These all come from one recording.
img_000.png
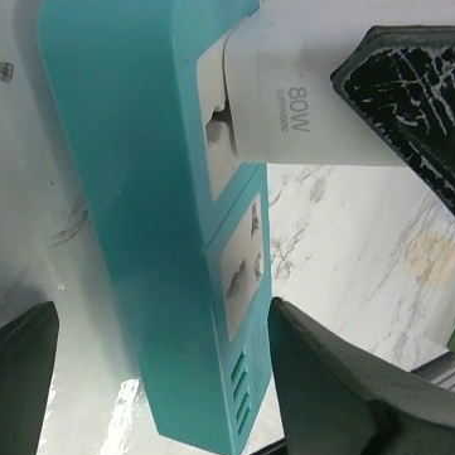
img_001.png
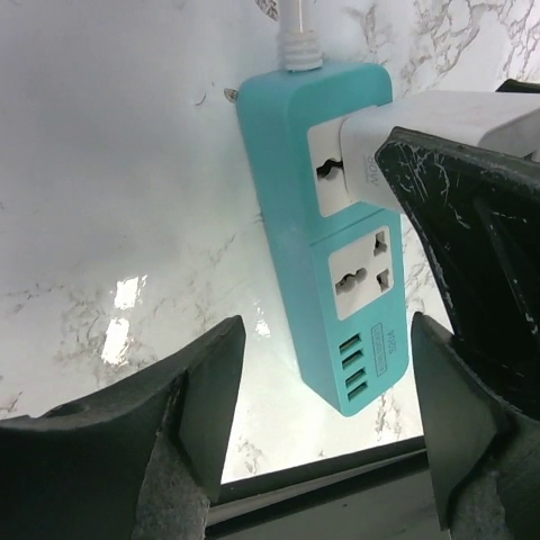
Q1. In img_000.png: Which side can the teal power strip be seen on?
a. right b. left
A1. b

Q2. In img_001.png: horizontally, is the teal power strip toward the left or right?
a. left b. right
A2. b

